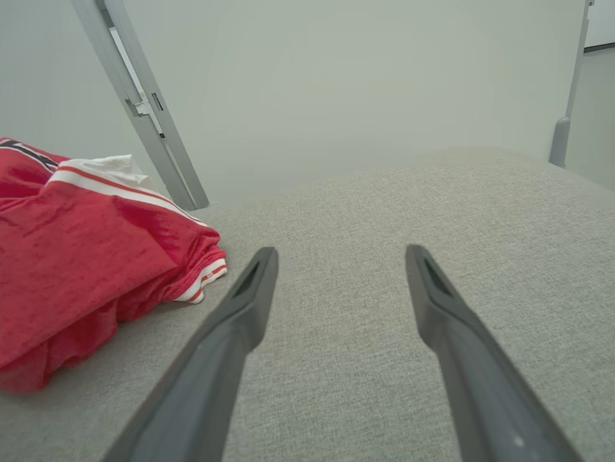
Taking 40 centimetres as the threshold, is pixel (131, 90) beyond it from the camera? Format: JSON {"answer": true}
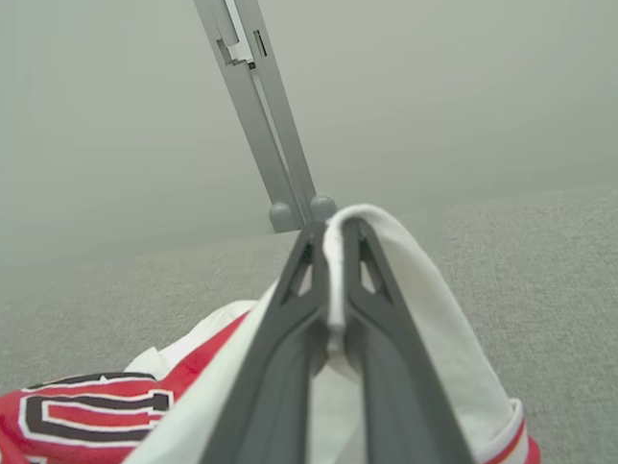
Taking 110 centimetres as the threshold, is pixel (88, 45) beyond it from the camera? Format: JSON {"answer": false}
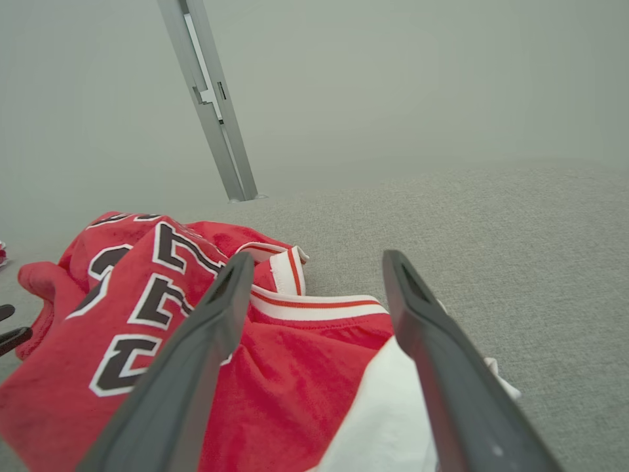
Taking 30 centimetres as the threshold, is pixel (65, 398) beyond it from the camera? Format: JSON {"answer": false}
